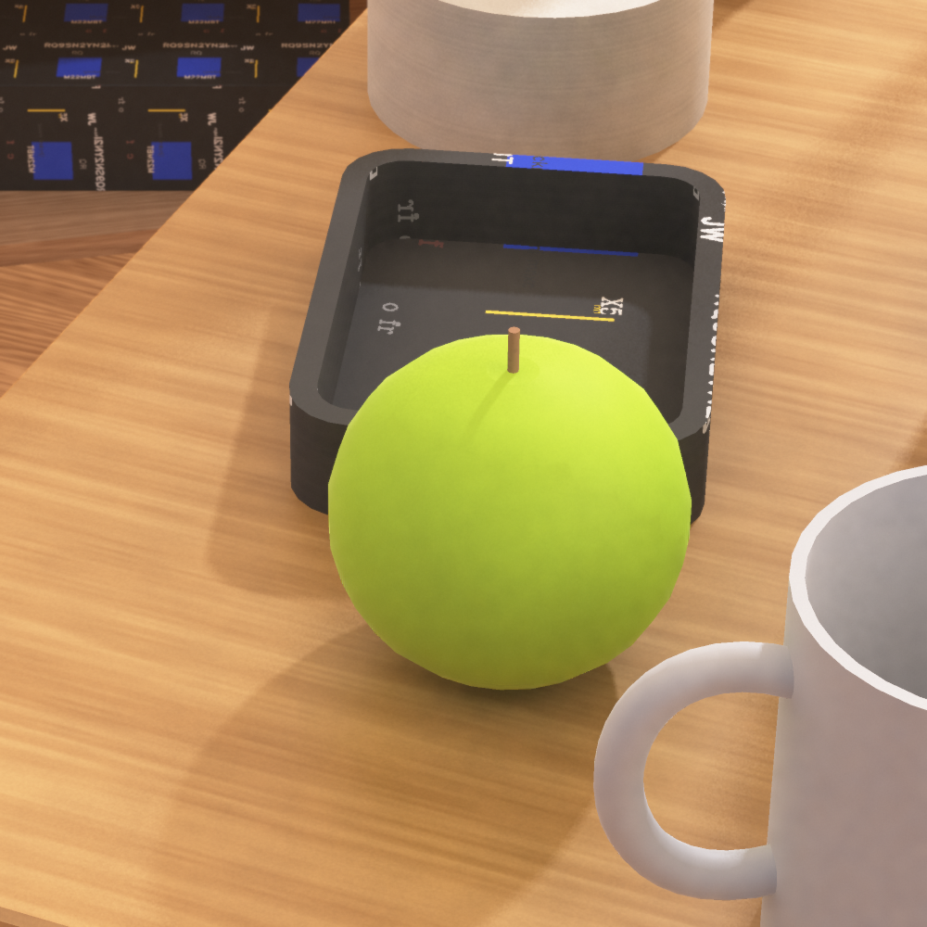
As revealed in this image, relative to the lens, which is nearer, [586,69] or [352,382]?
[352,382]

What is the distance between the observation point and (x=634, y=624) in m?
0.772

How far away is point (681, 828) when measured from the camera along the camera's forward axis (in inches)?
29.79

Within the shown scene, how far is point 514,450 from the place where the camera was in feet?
2.467

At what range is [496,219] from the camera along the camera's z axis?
0.946 m

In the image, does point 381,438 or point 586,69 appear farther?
point 586,69

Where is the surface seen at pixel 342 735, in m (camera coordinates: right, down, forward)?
(-0.026, 0.060, 0.781)

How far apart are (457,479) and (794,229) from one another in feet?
0.793

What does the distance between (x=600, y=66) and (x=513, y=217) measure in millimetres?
56

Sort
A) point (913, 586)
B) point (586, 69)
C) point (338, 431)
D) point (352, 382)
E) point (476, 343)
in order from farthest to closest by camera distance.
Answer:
point (586, 69), point (352, 382), point (338, 431), point (476, 343), point (913, 586)

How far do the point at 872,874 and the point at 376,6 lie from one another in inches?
15.50

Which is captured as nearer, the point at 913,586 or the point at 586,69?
the point at 913,586

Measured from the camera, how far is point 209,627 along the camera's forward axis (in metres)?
0.813

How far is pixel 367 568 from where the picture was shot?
2.512 ft

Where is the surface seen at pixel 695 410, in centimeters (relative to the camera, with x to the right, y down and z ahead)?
(5.5, -1.3, 84.2)

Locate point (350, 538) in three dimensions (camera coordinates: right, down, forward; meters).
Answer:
(-0.024, 0.016, 0.768)

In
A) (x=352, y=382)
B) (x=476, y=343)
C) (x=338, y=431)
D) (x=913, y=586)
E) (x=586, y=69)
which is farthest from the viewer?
(x=586, y=69)

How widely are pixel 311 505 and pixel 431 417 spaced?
0.098m

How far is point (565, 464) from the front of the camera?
0.752m

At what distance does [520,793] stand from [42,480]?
0.163 metres

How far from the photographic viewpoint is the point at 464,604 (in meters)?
0.755

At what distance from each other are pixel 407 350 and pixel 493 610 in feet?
0.538

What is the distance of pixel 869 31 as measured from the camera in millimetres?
1062
